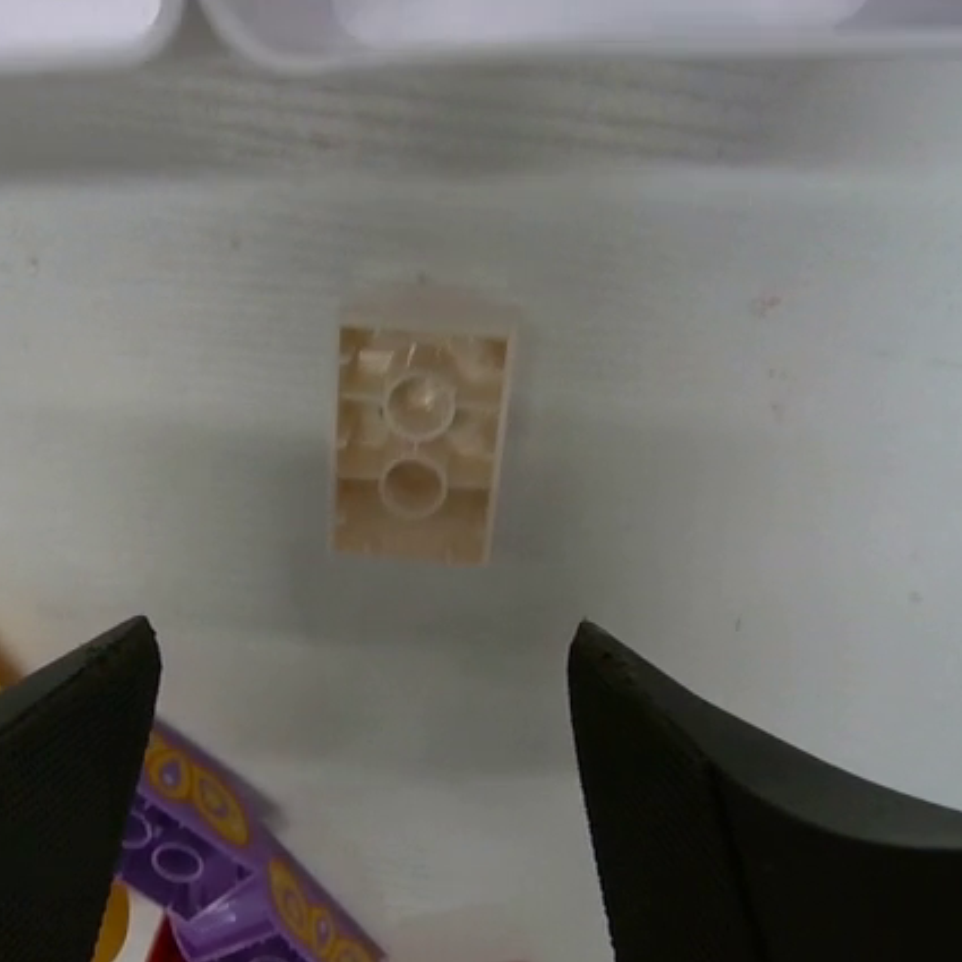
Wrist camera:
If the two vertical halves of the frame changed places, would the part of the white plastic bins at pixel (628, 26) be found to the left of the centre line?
yes
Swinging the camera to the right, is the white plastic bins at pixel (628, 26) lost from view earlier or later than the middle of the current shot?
later
